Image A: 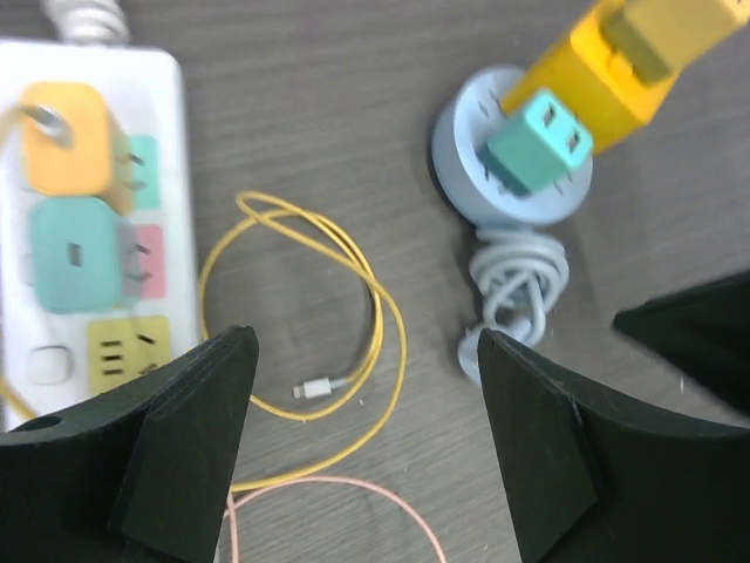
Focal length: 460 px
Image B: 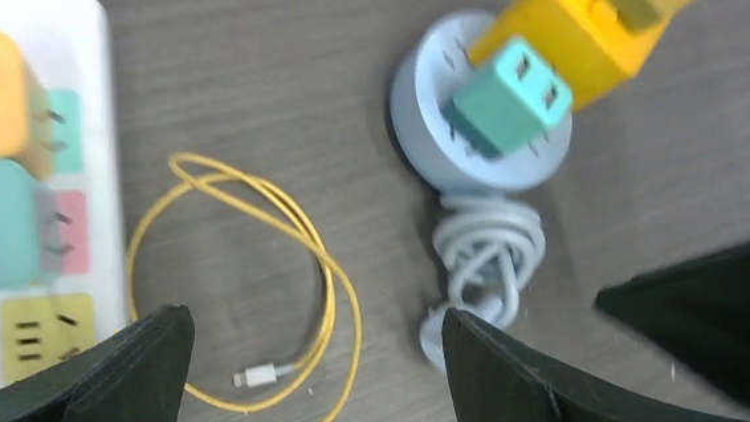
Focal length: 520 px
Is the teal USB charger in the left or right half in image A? right
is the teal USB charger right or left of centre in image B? right
